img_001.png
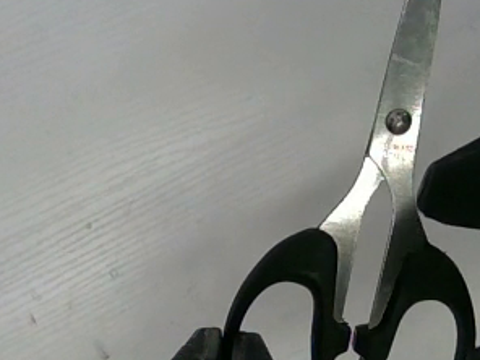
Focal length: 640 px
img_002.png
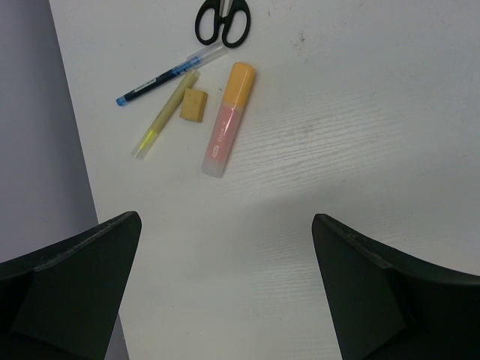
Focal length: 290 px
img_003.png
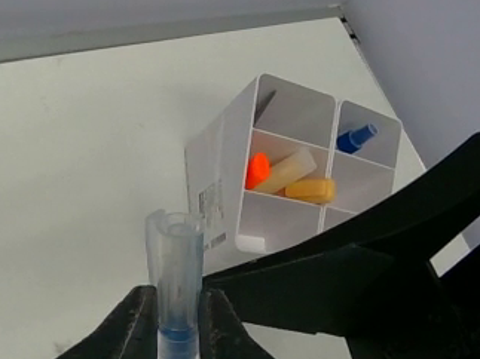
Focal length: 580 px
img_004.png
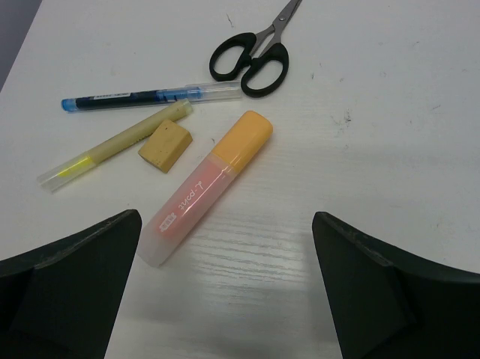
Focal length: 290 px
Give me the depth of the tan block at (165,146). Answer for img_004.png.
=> ~20.0 centimetres
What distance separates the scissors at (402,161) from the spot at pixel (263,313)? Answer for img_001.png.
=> ~23.8 centimetres
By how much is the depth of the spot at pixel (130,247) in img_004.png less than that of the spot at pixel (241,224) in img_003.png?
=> 43.9 centimetres
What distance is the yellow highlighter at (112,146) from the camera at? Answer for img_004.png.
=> ~20.8 centimetres
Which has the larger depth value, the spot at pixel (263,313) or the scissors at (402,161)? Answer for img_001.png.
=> The spot at pixel (263,313)
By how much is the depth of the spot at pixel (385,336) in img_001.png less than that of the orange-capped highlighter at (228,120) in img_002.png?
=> 15.5 centimetres
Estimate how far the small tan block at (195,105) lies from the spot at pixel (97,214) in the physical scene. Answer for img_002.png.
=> ~18.8 centimetres
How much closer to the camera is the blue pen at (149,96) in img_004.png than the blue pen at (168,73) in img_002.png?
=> 10.0 centimetres
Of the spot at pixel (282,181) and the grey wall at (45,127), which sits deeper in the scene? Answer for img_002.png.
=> The grey wall at (45,127)
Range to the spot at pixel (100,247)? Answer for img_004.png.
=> ~10.9 centimetres
